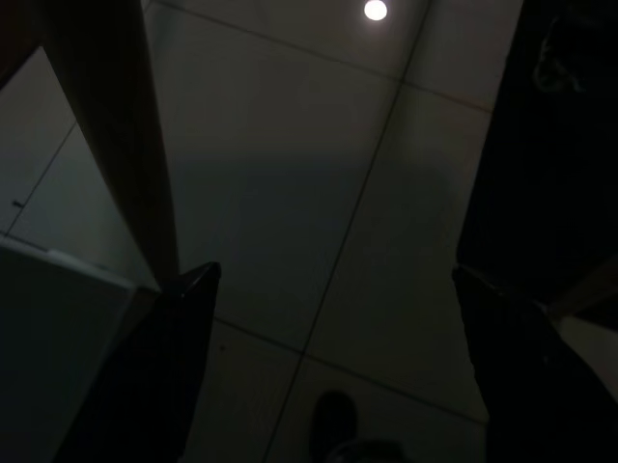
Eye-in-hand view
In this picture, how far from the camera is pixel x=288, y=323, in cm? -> 67.2 cm
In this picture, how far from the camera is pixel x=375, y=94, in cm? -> 81.3 cm
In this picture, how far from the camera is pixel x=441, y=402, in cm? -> 63.9 cm
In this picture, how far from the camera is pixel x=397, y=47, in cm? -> 84.2 cm
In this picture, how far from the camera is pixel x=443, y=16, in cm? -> 86.0 cm
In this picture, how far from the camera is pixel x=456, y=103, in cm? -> 80.8 cm
